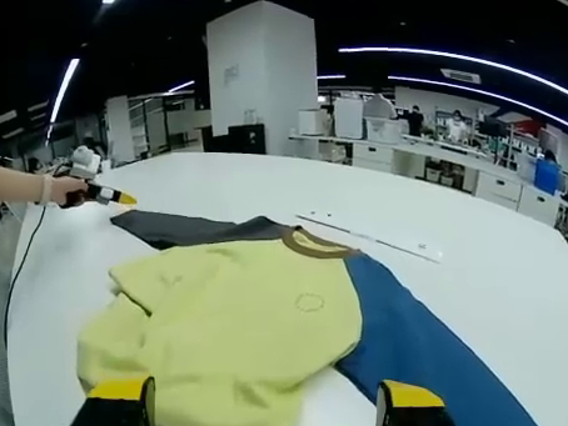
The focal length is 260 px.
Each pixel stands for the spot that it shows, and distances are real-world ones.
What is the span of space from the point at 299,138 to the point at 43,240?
8.483 feet

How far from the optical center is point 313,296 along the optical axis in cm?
28.8

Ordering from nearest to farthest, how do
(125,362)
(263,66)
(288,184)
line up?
(125,362) < (288,184) < (263,66)

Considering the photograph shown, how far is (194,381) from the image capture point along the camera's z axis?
157 mm

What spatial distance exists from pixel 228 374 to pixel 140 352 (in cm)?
7.6

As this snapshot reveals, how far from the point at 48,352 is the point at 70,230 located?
0.467 meters

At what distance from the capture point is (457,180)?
3.941 m

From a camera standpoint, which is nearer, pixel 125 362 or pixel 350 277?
pixel 125 362

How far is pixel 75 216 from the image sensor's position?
63.1 cm

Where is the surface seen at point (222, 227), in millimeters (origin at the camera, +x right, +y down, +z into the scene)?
(-116, 27, 486)

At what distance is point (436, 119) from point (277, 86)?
14.561 feet

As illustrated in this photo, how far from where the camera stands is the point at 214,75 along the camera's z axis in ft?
9.871

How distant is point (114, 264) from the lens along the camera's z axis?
37.0 cm

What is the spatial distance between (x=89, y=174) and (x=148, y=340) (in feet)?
1.574

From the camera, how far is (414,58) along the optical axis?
4.424m

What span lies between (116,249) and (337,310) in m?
0.404

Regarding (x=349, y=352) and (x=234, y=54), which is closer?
(x=349, y=352)

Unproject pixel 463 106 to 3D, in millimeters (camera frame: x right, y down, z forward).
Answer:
(4153, -2665, 4758)

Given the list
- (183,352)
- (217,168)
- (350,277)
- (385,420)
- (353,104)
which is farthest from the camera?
(353,104)

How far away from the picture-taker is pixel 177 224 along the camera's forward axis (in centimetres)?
51.4

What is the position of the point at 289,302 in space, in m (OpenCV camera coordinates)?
(0.007, 0.098, 0.277)

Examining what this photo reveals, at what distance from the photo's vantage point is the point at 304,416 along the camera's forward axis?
155mm

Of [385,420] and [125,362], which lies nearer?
[385,420]
